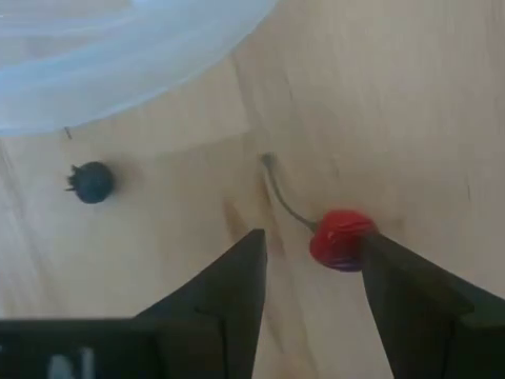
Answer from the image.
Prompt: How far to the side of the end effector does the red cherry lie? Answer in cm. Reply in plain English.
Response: Compared with the fingertips, the red cherry sits off to the side by 0.8cm to the right.

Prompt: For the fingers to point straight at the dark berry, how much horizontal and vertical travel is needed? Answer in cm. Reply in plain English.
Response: To face the dark berry head-on, the hand should translate 7.9cm to the left and 1.5cm up.

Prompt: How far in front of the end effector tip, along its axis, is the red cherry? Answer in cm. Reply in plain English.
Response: Only counting the approach direction, the red cherry is forward of the fingertip plane by 0.7cm.

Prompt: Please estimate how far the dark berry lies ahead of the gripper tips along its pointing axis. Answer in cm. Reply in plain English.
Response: The fingertips would draw level with the dark berry after a forward move of 1.9cm.

